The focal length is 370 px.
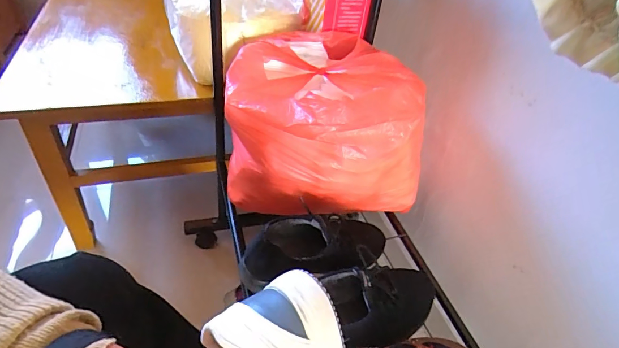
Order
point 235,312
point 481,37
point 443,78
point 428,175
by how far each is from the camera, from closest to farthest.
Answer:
point 235,312, point 481,37, point 443,78, point 428,175

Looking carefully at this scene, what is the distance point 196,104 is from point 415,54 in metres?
0.444

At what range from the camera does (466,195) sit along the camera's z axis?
681mm

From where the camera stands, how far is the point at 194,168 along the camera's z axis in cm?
84.5

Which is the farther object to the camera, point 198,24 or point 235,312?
point 198,24

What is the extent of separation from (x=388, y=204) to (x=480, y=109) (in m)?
0.217

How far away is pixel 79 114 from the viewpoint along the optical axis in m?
0.657

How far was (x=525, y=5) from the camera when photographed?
19.42 inches

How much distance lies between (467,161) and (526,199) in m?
0.128

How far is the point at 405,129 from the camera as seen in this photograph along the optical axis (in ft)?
1.824

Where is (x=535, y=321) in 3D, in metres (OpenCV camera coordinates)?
(0.336, 0.219, 0.555)

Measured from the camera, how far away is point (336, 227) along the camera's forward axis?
0.559 meters

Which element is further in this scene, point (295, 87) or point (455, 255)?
point (455, 255)

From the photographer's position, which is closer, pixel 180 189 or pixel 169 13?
pixel 169 13

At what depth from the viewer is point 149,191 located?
1.132 metres

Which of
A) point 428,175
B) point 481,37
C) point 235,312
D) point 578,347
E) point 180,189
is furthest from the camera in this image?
point 180,189

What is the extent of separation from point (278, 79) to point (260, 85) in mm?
33

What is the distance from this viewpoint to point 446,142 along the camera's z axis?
0.705 metres

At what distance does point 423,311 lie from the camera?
21.46 inches

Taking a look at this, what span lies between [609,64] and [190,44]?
626 mm

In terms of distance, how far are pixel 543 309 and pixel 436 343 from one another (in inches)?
7.29

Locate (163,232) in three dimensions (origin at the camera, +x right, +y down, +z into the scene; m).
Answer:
(-0.440, 0.177, 1.129)

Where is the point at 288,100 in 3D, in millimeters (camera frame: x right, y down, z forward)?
(-31, -109, 556)
